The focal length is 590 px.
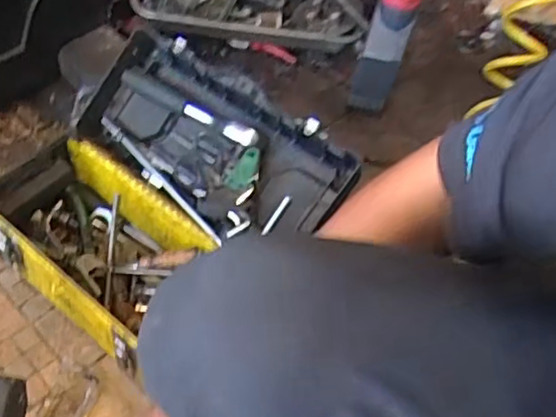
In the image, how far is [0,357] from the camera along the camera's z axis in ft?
2.361

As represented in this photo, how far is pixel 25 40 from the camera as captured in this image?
93.5 cm

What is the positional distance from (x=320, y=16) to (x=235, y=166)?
483 mm

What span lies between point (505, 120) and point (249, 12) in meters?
0.806

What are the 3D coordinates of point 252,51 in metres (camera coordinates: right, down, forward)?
(-0.060, -0.274, 1.163)

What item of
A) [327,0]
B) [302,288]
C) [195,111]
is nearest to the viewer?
[302,288]

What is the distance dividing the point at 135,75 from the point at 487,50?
70.0 cm

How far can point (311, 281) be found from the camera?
0.265 meters

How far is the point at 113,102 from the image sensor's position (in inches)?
33.43

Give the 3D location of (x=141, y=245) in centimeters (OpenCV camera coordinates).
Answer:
(-19.4, 5.4, 81.4)

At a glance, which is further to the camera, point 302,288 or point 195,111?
point 195,111

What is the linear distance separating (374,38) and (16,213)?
1.909ft

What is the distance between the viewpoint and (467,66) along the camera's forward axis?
1.194 metres

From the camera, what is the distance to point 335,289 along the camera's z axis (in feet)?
0.882

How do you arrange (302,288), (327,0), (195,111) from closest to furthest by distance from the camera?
1. (302,288)
2. (195,111)
3. (327,0)

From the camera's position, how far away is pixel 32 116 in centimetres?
98.2

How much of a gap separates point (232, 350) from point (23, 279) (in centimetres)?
62.6

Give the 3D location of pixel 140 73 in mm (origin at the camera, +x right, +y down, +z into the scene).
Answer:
(-195, -180, 845)

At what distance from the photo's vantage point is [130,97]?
33.16 inches

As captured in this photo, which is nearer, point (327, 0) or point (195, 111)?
point (195, 111)

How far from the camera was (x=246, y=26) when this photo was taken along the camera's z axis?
1067 millimetres

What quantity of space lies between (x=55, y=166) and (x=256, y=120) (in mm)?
281
